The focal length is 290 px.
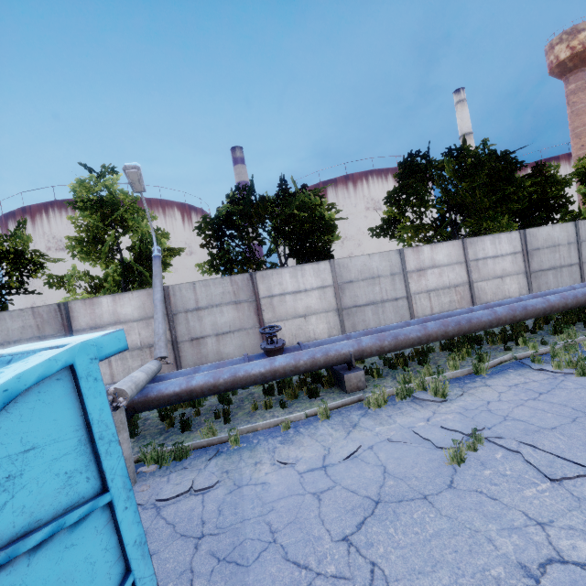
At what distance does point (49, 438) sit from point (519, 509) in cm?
466

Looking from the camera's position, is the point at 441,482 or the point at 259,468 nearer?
the point at 441,482

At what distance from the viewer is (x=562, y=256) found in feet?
42.5

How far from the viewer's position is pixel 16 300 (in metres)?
67.4

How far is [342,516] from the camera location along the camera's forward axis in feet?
12.1

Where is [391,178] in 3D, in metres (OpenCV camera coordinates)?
(26.75, -31.23, 79.62)

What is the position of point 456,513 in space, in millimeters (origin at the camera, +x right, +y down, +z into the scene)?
(1928, 2598, 3457)

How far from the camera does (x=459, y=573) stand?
2.79 m

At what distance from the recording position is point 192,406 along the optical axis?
8500 mm

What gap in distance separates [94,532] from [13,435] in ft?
2.99

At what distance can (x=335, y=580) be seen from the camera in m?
2.92

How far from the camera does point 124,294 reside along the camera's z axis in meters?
9.31

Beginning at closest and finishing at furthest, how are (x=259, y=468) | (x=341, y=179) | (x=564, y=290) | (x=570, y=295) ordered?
(x=259, y=468)
(x=570, y=295)
(x=564, y=290)
(x=341, y=179)

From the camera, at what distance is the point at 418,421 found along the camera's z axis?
5.64 m

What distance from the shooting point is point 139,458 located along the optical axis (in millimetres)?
5945

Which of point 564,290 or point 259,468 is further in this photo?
point 564,290

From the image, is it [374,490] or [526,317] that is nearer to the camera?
[374,490]

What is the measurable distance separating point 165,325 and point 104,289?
739cm

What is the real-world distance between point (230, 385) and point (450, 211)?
47.4 feet

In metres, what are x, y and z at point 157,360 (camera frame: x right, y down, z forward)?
(-3.73, 1.86, 8.09)

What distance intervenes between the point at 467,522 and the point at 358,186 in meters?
83.3

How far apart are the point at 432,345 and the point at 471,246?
15.2ft

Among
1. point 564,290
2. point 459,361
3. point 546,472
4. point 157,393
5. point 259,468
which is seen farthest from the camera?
point 564,290
